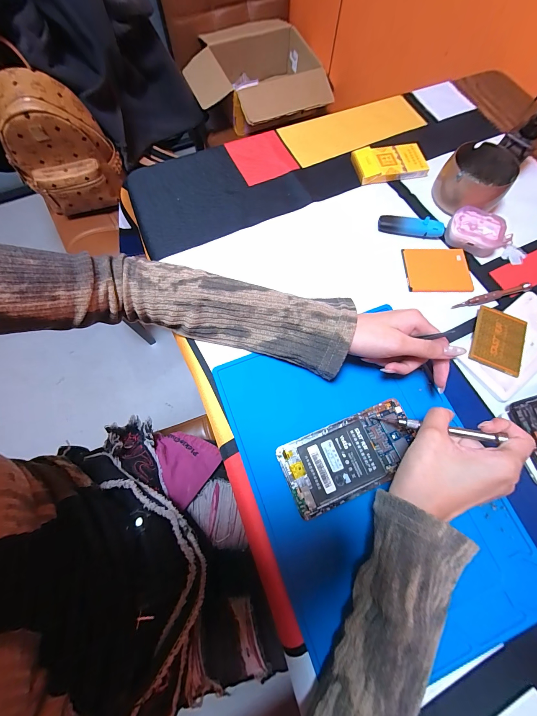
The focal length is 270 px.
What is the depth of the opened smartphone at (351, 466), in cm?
27.2
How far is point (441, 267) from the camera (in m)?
0.348
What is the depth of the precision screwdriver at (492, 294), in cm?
33.5
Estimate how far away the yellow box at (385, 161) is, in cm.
40.3
